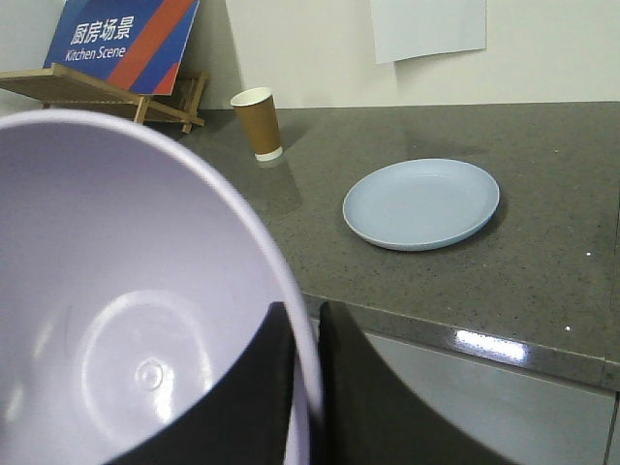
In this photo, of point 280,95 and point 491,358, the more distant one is point 280,95.
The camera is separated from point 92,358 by 16 centimeters.
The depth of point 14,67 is 132 centimeters.
